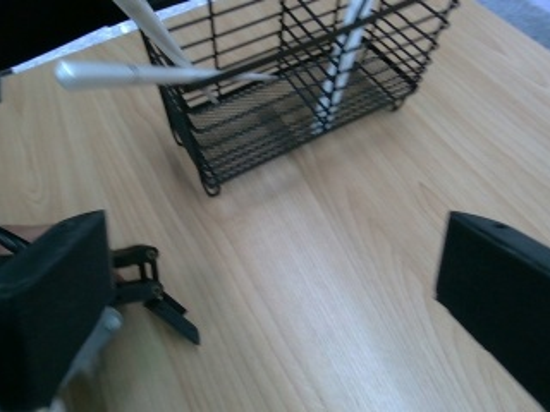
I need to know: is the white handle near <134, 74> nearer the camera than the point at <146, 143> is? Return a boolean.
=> true
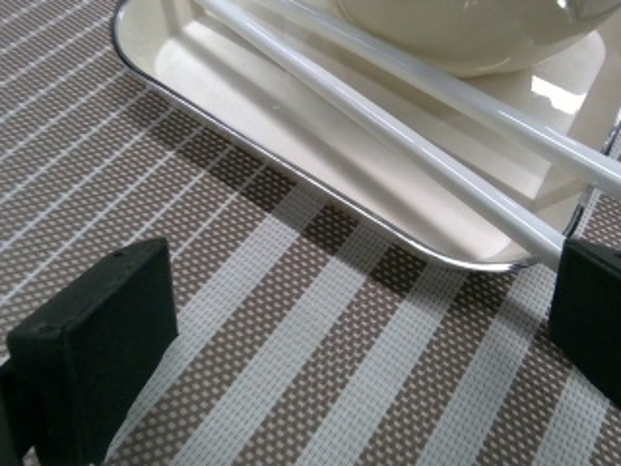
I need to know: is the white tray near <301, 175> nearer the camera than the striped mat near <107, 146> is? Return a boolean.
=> true
